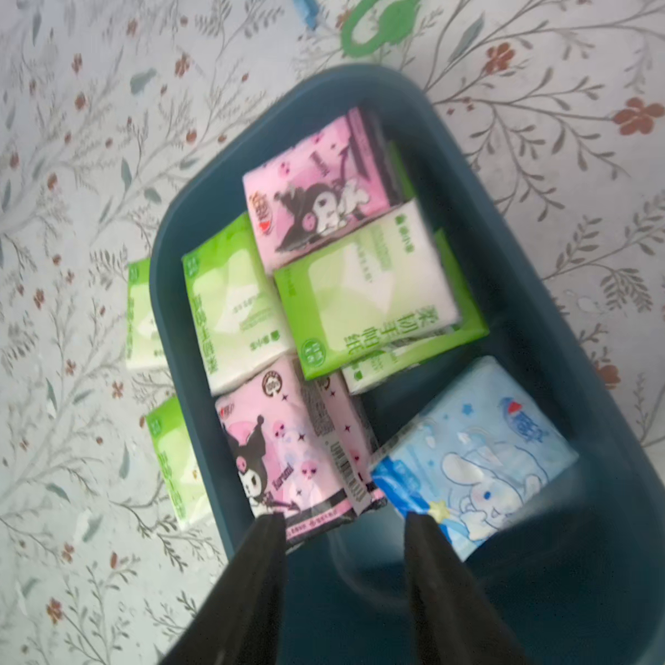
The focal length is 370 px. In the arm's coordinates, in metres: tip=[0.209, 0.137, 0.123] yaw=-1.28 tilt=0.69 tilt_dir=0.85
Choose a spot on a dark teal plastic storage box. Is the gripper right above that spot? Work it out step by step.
Dark teal plastic storage box: at (565, 574)
Going straight down, the gripper lands at: (398, 483)
Offset right in the picture ≈ 0.060 m
Offset up in the picture ≈ -0.042 m
Picture right, in the arm's axes = (cos(yaw), sin(yaw)) = (cos(-1.28), sin(-1.28)) = (0.287, -0.958)
Picture up, in the arm's axes = (-sin(yaw), cos(yaw)) = (0.958, 0.287)
Move = offset right × picture right + offset up × picture up = 0.060 × (0.287, -0.958) + (-0.042) × (0.958, 0.287) = (-0.023, -0.070) m
New position = tip + move = (0.209, 0.137) + (-0.023, -0.070) = (0.186, 0.067) m
Distance to move = √((-0.023)² + (-0.070)²) = 0.074 m
Lined up (within 0.02 m)? 0.074 ≥ 0.02, so no
